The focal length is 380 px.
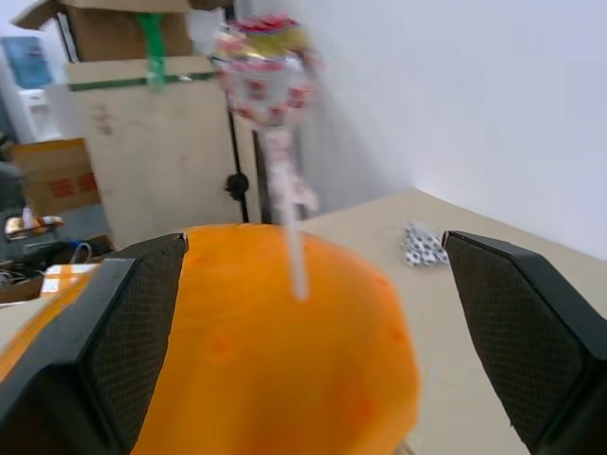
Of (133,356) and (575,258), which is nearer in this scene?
(133,356)

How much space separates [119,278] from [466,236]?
0.080 meters

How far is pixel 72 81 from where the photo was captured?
2.717 feet

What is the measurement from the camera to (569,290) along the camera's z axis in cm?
6.7

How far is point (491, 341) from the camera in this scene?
8.0cm

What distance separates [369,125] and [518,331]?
2.891 ft

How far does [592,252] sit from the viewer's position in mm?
532

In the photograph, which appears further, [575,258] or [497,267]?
[575,258]

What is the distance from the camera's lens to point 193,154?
0.986 meters

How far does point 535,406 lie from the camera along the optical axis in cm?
6.7

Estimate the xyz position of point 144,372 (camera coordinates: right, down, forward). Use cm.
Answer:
(-3.0, 2.8, 7.3)

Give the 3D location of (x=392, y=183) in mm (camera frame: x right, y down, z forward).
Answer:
(225, -105, 898)

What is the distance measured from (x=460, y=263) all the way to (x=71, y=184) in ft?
3.953

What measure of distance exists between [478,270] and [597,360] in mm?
32

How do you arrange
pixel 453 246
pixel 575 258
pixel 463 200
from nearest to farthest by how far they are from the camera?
pixel 453 246 < pixel 575 258 < pixel 463 200

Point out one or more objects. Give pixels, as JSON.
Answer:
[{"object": "lollipop", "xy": [261, 63]}]

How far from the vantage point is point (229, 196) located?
107.4 cm

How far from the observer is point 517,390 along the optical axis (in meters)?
0.072
